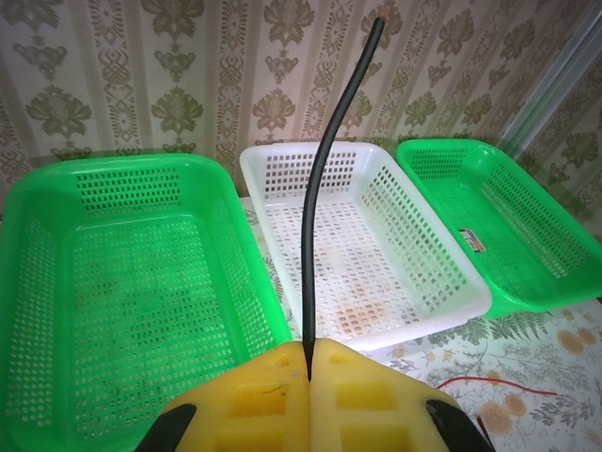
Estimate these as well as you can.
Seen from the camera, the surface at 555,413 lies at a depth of 0.49 m.
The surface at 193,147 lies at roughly 0.56 m from the camera.
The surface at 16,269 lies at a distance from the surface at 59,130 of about 0.19 m.
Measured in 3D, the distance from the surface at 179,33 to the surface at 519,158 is 0.75 m.
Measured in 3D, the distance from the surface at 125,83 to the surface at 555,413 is 0.71 m.
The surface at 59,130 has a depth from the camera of 0.47 m.
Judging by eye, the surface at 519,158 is 0.82 m from the camera.
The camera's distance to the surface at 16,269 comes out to 0.37 m.
